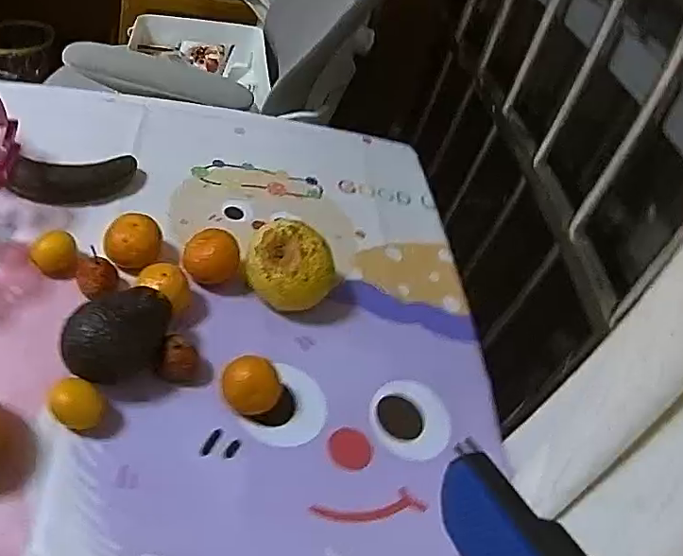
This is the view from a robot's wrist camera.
Q1. Compare the depth of the surface at (616,306) and the surface at (252,539). Which is farther?
A1. It would be the surface at (616,306).

Q2. Roughly how far is the surface at (209,9) from the surface at (431,256) in the actual scene?
A2. The distance is about 0.96 metres.

Q3. Looking at this photo, is the surface at (431,256) or the surface at (57,269) farther from where the picture was taken?
A3. That would be the surface at (431,256).

